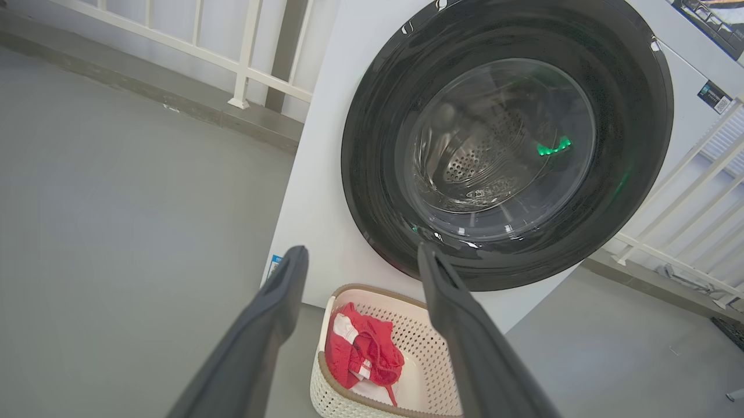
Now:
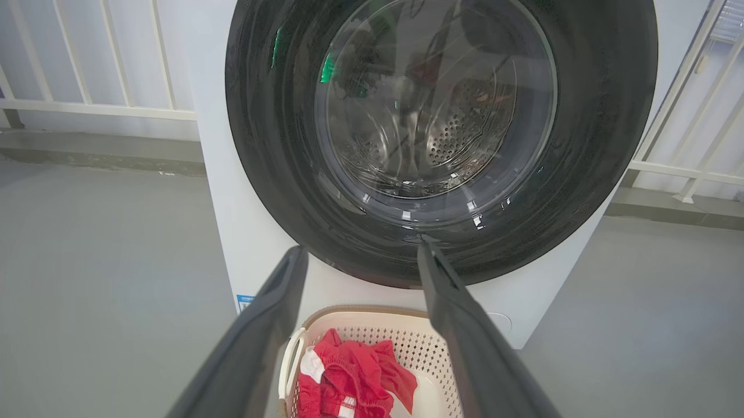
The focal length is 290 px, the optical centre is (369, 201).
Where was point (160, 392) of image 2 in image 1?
[180, 329]
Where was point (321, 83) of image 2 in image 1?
[426, 109]
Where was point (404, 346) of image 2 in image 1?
[400, 329]
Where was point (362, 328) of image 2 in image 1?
[373, 307]
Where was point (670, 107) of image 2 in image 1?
hidden
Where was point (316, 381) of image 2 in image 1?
[349, 341]
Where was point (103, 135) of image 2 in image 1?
[104, 46]
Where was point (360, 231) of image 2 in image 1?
[410, 229]
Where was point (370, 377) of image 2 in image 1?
[385, 347]
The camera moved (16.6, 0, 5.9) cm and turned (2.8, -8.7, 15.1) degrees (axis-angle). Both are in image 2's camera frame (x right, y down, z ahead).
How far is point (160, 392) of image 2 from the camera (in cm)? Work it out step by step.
Match in image 1: (180, 329)
Lens distortion: too large to triangulate
Depth ~ 46.2 cm
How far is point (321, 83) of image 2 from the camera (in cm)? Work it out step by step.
Match in image 1: (426, 109)
Lens distortion: small
Corrected for the turn = (426, 109) rotated by (-2.8, 8.7, -15.1) degrees = (447, 104)
Disparity in x = 447 - 321 = 126 px
Pixels from centre = 447 - 369 = 78 px
Depth = (focal length * move right - pixels from centre * move ahead) / disparity = (290 * 16.6 - 78 * 5.9) / 126 = (4814 - 460.2) / 126 = 4353.8 / 126 = 34.6 cm
